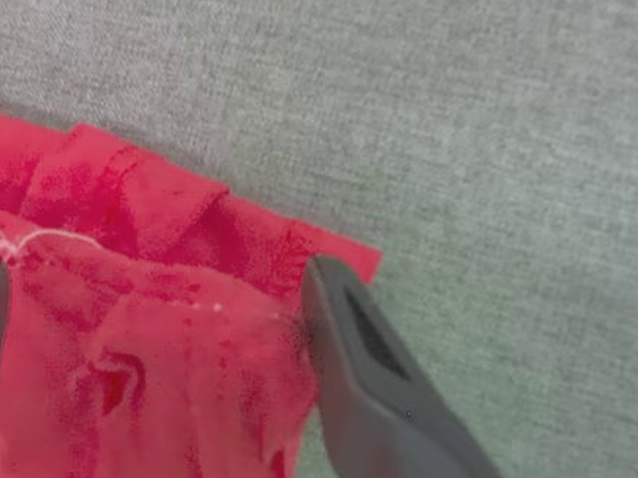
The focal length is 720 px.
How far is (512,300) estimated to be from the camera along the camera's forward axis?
0.151 metres

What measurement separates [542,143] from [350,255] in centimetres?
4.3

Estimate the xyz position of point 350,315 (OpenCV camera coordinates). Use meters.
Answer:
(0.004, 0.010, 0.101)

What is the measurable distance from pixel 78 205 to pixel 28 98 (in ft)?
0.105

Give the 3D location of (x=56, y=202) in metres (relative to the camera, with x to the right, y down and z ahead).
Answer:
(-0.048, -0.006, 0.129)

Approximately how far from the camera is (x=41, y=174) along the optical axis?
129 mm

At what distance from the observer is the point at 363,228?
149 mm

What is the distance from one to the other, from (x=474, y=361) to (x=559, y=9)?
71 millimetres

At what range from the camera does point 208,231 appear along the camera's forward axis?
0.136 meters

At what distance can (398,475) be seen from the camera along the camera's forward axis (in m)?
0.082

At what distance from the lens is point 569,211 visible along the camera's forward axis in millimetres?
152

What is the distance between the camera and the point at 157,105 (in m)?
0.145

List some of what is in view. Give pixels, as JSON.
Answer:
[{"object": "bunched red hem", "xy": [152, 389]}]

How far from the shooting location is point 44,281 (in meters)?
0.120

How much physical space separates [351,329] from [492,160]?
0.065 meters
